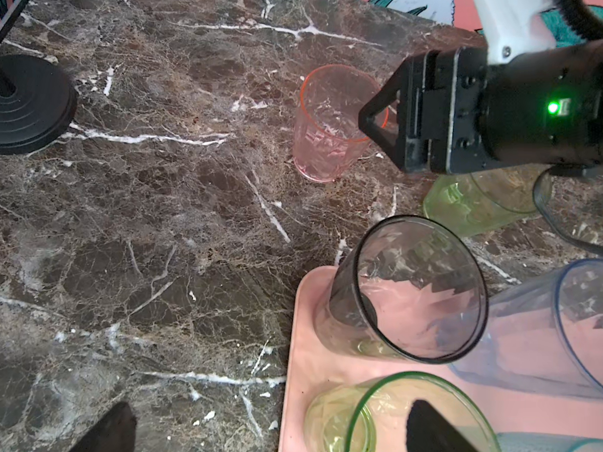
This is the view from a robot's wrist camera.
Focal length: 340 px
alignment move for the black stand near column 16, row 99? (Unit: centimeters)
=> Left by 25 centimeters, up by 4 centimeters
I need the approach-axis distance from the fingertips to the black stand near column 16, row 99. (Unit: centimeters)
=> 31 centimeters
